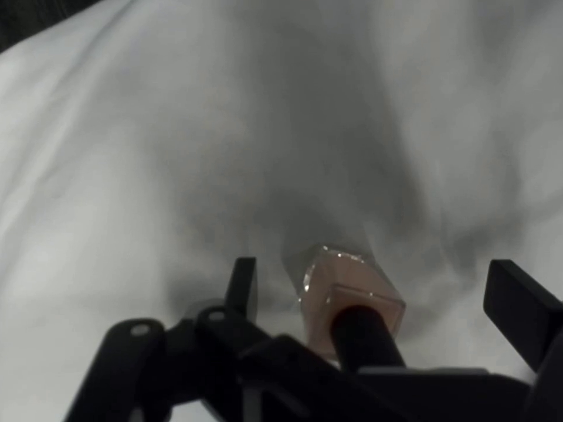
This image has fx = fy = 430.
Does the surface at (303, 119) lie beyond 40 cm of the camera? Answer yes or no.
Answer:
No.
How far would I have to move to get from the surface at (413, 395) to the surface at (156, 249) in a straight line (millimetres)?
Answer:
About 120 mm.
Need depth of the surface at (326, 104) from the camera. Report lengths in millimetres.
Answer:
About 167 mm.
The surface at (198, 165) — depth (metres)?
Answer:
About 0.171 m.
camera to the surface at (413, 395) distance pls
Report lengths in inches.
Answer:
About 3.5 in.
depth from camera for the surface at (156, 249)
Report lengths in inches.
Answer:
About 7.0 in.
